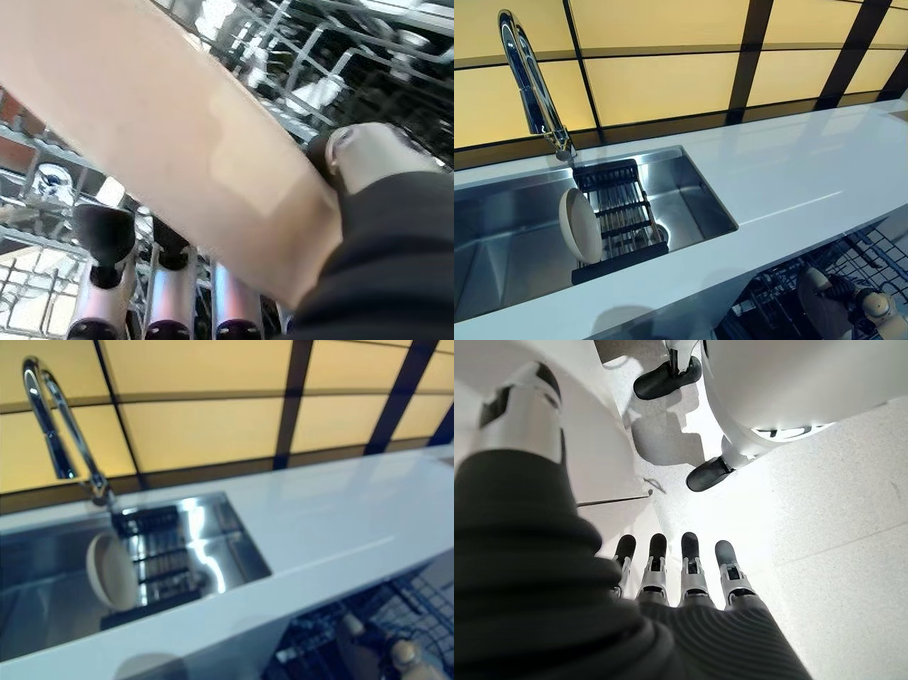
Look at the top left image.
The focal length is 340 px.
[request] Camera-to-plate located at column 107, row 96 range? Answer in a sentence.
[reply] The plate located at column 107, row 96 has a depth from the camera of 0.072m.
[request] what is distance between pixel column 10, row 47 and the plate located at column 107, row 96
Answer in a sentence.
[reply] The actual distance between pixel column 10, row 47 and the plate located at column 107, row 96 is close to 0.022m.
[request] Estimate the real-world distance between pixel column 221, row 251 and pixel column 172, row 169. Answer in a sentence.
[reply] The direct distance between pixel column 221, row 251 and pixel column 172, row 169 works out to 0.023m.
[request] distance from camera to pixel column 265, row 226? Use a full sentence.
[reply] The distance from the camera to pixel column 265, row 226 comes out to 0.081m.
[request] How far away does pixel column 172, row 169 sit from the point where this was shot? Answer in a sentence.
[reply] From the viewpoint of this photo, pixel column 172, row 169 is 0.075m away.
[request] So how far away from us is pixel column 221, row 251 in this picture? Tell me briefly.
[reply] Pixel column 221, row 251 is at a depth of 0.080m.
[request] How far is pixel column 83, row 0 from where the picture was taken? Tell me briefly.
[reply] Pixel column 83, row 0 is at a depth of 0.071m.
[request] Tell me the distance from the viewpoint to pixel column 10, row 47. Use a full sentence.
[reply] The distance from the camera to pixel column 10, row 47 comes out to 0.068m.
